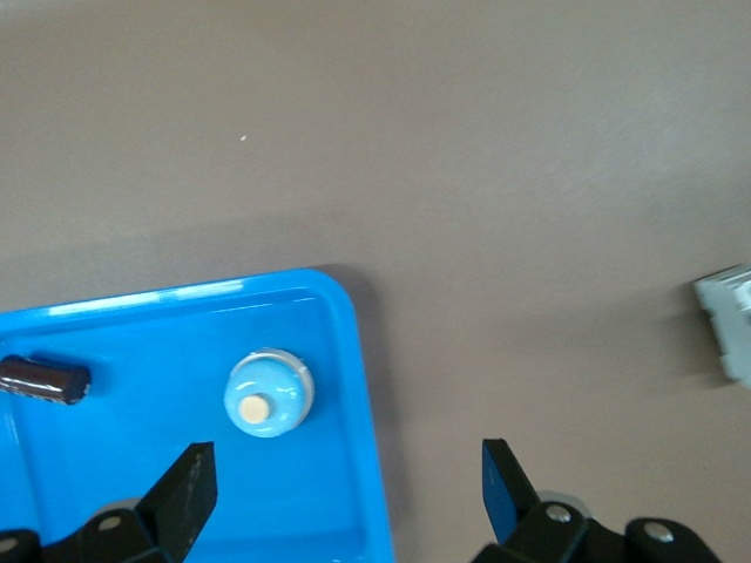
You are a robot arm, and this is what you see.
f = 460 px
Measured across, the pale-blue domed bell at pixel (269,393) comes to 6 cm.
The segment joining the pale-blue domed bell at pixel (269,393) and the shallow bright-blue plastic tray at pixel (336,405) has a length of 6 cm.
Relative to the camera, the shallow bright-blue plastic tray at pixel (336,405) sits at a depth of 35 cm.
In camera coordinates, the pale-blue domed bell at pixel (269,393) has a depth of 32 cm.
